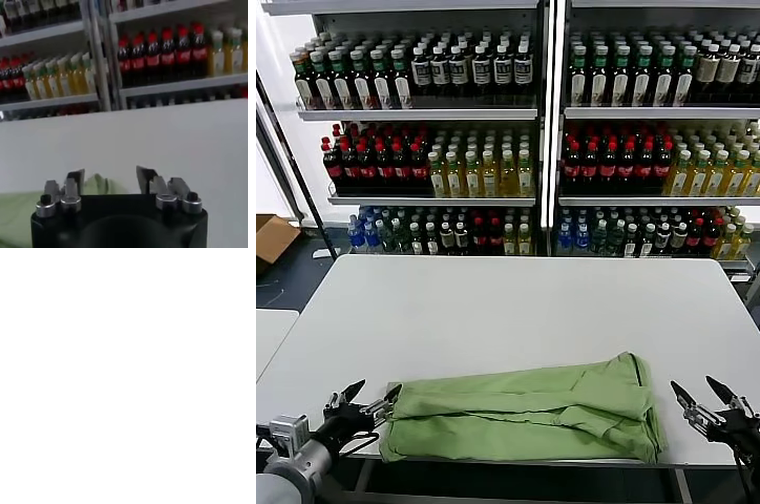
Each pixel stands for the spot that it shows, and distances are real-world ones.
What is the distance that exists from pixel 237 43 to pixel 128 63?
0.479 m

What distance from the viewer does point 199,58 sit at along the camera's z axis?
1.029 m

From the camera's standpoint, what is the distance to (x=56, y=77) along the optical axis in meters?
1.128

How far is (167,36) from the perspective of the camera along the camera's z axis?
104.6 cm

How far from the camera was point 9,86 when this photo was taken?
118.9 cm

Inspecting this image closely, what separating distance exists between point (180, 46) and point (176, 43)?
0.90 inches

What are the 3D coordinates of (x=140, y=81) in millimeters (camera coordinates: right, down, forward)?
(76, -212, 1104)

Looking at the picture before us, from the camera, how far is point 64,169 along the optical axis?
0.474 metres

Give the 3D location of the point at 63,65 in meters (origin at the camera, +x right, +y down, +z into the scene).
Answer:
(-0.309, -0.297, 1.104)

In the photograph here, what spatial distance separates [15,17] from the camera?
1.026 metres

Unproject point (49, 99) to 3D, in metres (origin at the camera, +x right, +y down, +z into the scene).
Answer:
(-0.403, -0.129, 1.163)

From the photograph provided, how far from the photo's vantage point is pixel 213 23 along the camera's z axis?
45.69 inches

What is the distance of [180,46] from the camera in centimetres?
102.2

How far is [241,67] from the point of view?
1036mm
